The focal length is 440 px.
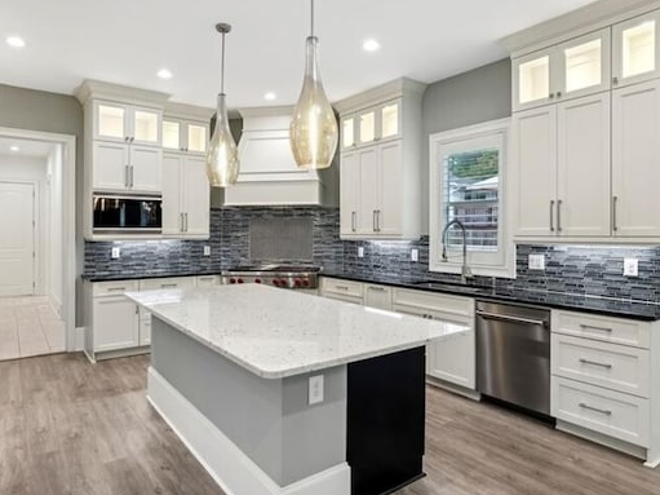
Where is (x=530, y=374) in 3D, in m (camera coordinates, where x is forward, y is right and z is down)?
(3.21, 1.39, 0.88)

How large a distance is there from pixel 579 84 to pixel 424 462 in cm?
276

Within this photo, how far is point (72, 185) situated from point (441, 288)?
3.96 meters

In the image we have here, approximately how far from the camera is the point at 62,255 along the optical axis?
16.1ft

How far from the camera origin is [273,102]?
16.7ft

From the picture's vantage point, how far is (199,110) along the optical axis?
5.20m

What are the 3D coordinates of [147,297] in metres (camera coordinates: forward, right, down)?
(2.97, -1.25, 0.34)

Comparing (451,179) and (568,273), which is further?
(451,179)

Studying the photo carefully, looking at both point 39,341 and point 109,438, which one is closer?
point 109,438

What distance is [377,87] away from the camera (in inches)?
178

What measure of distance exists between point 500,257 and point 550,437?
58.9 inches

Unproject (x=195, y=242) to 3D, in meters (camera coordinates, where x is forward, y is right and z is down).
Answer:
(5.53, -1.71, -0.07)

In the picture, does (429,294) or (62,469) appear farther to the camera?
(429,294)

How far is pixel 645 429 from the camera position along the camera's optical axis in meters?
2.68

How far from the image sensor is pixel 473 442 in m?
2.89

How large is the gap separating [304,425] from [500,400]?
2068 millimetres

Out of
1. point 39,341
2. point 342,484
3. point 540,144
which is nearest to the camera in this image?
point 342,484

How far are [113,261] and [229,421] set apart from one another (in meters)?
3.29

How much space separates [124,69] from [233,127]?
1835mm

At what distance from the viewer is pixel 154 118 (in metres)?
4.76

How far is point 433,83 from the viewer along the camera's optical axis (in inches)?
174

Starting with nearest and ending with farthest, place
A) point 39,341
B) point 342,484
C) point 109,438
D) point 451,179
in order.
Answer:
point 342,484, point 109,438, point 451,179, point 39,341

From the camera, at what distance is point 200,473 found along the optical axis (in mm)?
2420
